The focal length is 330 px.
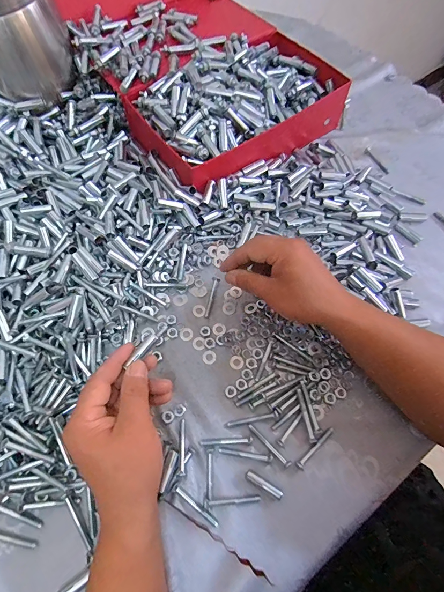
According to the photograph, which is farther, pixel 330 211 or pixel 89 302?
pixel 330 211

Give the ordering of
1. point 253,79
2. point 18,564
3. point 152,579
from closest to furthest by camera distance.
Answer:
point 152,579 < point 18,564 < point 253,79

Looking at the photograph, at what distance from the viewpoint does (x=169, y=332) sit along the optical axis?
0.398 meters

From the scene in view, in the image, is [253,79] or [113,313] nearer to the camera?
[113,313]

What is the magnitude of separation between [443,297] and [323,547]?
1.082 ft

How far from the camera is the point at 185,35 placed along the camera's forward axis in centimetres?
51.8

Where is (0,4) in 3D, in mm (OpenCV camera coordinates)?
(-286, -376, 422)

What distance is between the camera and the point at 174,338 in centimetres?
39.8

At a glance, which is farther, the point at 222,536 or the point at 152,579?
the point at 222,536

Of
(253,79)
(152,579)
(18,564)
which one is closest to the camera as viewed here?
(152,579)

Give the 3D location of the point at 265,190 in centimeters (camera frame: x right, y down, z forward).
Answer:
(6.2, -15.1, 46.5)

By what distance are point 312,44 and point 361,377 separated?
0.678 meters

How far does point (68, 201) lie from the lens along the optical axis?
45.9 centimetres

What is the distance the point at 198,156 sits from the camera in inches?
17.19

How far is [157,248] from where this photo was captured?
42.2 centimetres

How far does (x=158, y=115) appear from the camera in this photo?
452mm

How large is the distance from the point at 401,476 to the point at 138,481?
27.0 cm

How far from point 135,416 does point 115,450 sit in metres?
0.029

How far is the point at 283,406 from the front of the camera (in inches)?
14.37

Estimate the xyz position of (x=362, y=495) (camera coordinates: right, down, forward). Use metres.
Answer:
(0.143, 0.203, 0.332)

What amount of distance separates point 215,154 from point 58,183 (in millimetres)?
233

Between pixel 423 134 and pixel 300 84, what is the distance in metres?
0.225

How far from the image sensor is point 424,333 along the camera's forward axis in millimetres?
331
